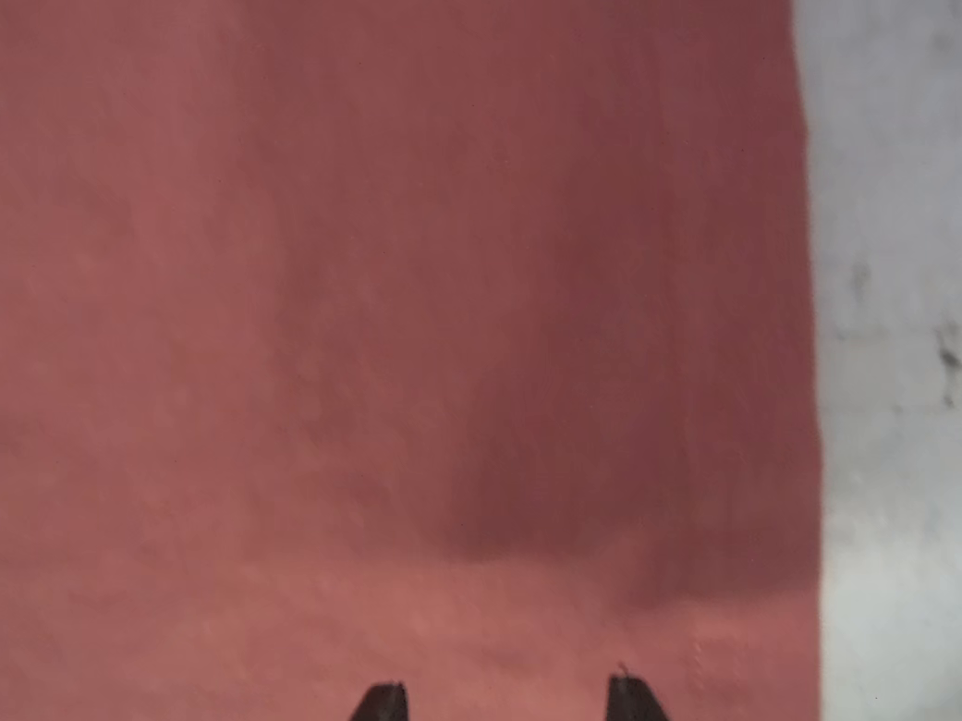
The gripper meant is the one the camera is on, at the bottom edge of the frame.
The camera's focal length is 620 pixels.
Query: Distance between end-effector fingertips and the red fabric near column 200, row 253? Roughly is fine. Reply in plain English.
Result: Right now, the red fabric near column 200, row 253 is 86 mm from the gripper tips.
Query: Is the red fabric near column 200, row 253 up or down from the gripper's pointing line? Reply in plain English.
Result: In the end effector's frame, pointing straight at the red fabric near column 200, row 253 requires the gripper to move up.
